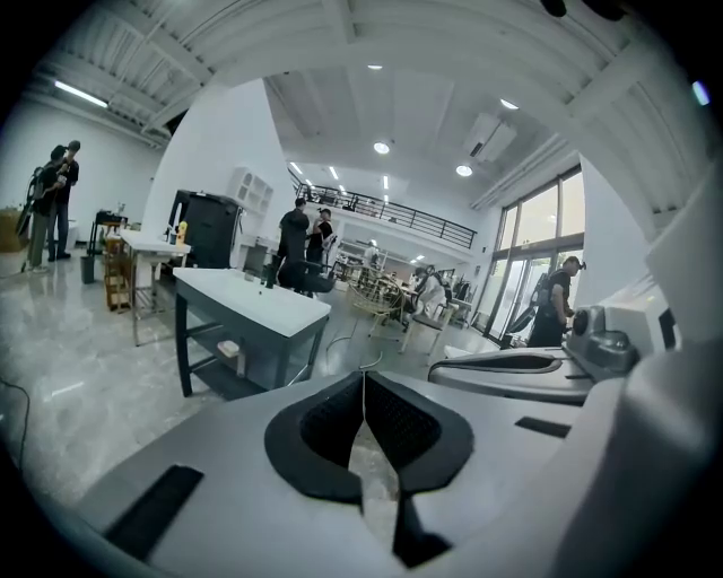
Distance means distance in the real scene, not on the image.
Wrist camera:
distance from the spot at pixel (441,243) to the spot at pixel (465,245) is roughly 110 cm
The distance of the spot at pixel (354,260) from the spot at pixel (366,203) is about 245 cm.
The straight-line distance between the spot at pixel (218,201) and the spot at pixel (453,257) is 684 cm.
Looking through the camera, the spot at pixel (453,257) is about 604 cm away.
